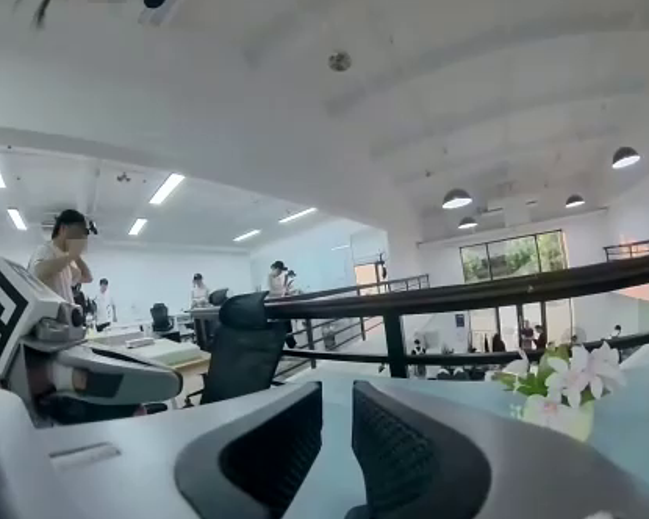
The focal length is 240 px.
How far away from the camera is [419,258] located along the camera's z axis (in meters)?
6.09

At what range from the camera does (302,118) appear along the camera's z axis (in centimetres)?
286.1

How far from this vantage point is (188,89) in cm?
167.9

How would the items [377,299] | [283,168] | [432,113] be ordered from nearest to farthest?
[377,299] < [283,168] < [432,113]

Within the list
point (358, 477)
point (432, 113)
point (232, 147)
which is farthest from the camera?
point (432, 113)

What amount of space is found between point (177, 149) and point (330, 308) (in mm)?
1848

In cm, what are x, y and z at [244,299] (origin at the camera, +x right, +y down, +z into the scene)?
(-36.7, 18.1, 105.0)

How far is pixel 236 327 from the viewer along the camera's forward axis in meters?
1.04

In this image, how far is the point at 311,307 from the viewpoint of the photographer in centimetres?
94.4

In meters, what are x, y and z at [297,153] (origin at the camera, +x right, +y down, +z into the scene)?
(-0.349, -1.346, 2.870)

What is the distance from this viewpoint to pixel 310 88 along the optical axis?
2.68 meters

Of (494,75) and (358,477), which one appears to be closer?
(358,477)

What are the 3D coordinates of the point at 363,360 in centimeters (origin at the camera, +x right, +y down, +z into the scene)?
(14.5, 38.2, 83.7)

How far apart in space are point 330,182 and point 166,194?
103.67 inches

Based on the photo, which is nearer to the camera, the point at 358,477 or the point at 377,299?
the point at 358,477

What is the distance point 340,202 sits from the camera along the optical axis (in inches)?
142.67

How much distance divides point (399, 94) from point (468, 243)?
4.38m

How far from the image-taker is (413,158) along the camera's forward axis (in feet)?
14.03

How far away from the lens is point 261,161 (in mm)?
2444

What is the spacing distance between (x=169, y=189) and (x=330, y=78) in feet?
9.24

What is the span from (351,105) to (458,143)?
2.21 meters

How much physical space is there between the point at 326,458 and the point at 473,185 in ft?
20.27

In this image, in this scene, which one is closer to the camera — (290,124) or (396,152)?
(290,124)
